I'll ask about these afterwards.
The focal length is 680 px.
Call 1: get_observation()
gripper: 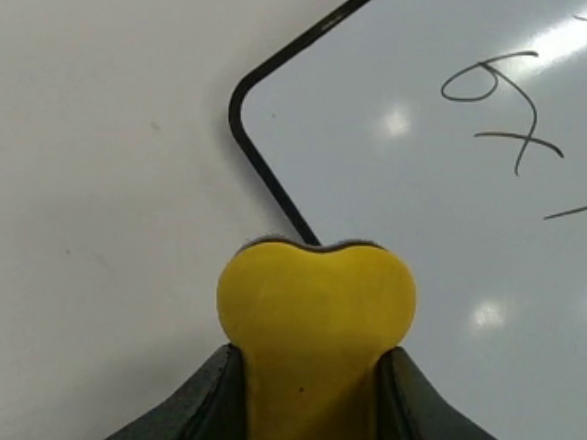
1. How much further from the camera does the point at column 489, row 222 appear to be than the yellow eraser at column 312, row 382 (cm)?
16.5cm
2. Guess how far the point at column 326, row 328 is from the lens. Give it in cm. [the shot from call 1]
13.4cm
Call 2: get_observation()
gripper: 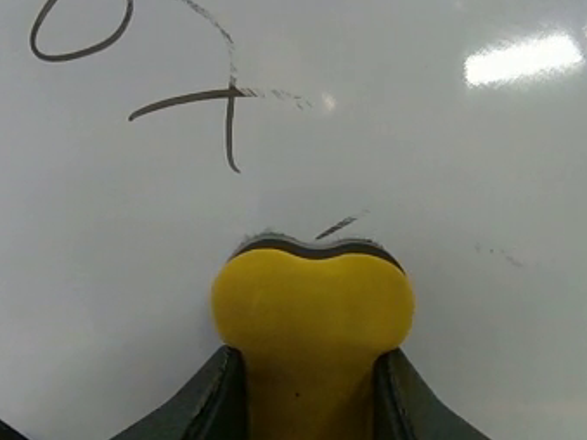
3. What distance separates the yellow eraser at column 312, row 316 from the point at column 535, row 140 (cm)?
5.8cm
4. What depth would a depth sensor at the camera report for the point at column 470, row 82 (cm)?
13.7cm
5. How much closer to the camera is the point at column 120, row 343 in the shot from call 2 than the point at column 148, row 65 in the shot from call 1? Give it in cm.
16.7cm
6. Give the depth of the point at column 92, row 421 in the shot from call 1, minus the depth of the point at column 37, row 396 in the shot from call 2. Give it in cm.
8.7cm
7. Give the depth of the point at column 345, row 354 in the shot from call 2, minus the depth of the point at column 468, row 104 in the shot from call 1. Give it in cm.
-16.2cm
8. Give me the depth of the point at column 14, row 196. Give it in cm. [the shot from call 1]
27.7cm
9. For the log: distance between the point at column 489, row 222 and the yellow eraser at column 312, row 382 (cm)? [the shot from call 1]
18.7cm
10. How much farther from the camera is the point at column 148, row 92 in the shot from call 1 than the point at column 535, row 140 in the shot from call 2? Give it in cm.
18.5cm
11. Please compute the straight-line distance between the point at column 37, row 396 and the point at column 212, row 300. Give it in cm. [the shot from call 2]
6.1cm
